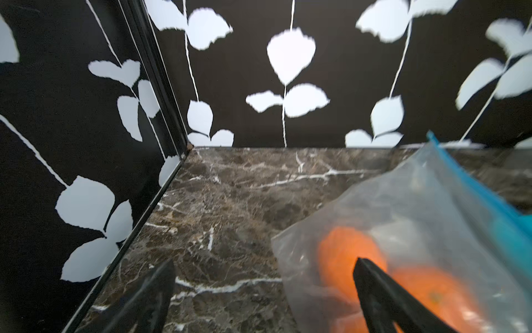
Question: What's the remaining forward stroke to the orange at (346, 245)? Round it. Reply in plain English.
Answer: 0.09 meters from the fingertips.

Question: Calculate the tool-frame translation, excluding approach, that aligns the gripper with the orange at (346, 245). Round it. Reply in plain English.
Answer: Move the gripper 0.10 meters right and 0.09 meters down.

